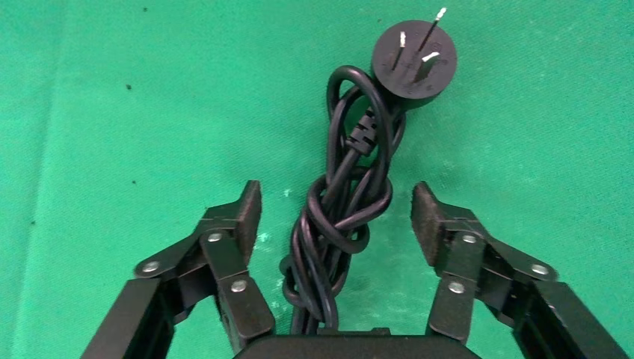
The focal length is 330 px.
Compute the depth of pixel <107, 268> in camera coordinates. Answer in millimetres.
It's 224 mm away.
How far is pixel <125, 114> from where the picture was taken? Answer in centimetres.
Estimated at 20.7 cm.
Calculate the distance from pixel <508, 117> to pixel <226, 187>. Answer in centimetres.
~17.6 cm
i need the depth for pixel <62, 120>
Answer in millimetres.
The depth is 211 mm.
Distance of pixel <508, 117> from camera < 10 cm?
Nope
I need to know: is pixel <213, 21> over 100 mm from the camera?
Yep
